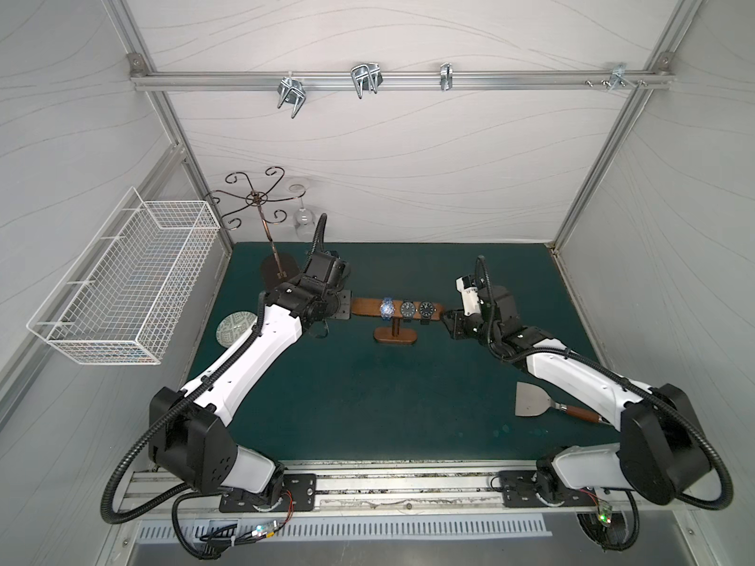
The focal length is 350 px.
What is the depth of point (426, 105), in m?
0.882
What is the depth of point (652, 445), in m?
0.425
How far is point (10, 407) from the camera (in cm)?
49.5
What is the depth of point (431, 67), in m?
0.824
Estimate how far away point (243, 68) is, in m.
0.814
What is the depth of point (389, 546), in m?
0.695
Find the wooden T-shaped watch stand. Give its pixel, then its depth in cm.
(360, 306), 89.2 cm
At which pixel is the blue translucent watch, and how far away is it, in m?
(387, 309), 0.870 m
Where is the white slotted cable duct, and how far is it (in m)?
(189, 531), 0.712 m
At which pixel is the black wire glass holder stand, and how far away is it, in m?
(280, 270), 1.113 m
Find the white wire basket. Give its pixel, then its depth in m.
(127, 294), 0.702 m
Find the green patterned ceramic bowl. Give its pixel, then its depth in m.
(232, 326), 0.992 m
